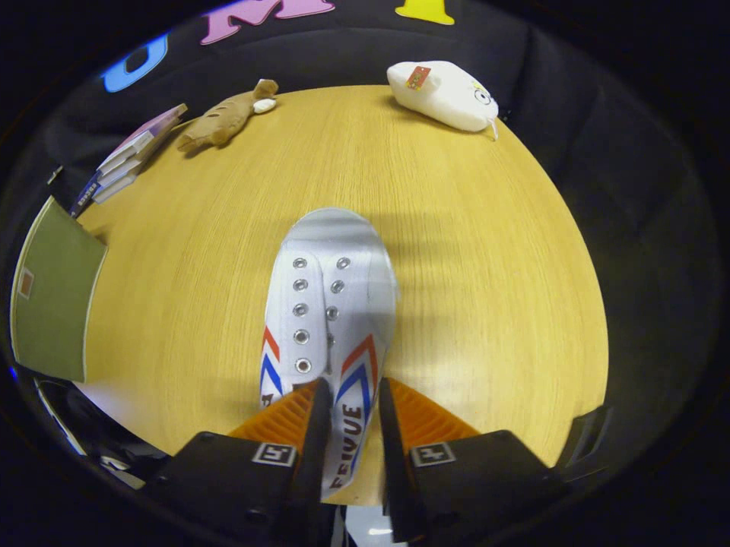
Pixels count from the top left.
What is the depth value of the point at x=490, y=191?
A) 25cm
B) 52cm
A
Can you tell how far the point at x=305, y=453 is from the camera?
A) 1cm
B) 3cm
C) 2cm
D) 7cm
D
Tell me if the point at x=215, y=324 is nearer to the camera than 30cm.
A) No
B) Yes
B
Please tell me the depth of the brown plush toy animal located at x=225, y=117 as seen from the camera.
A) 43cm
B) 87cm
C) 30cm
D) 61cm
C
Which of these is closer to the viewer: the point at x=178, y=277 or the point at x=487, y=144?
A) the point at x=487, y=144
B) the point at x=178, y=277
B
